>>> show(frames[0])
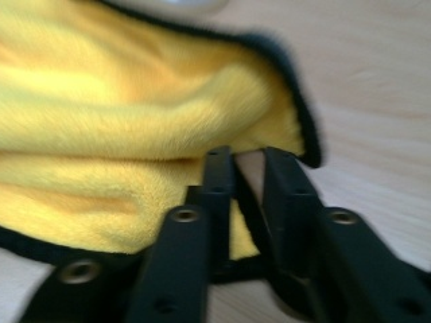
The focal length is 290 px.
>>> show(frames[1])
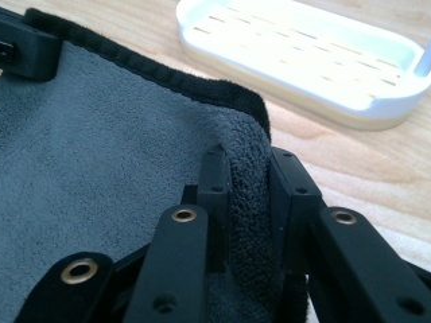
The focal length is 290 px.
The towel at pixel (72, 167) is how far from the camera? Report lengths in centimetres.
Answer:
12.7
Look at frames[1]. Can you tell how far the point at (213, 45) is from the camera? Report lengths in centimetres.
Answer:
19.3
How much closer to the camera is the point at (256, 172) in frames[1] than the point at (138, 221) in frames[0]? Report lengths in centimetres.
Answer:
3.6
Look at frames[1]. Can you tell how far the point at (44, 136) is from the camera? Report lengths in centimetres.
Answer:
13.8
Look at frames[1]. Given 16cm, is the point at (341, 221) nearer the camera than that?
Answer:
Yep
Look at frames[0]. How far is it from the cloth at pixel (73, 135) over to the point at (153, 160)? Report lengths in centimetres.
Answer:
3.8
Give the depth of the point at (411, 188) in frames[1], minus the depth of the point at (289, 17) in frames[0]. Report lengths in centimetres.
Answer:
-8.2
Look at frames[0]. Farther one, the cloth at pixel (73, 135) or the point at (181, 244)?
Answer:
cloth at pixel (73, 135)
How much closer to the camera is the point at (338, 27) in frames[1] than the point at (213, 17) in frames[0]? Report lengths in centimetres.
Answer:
3.3
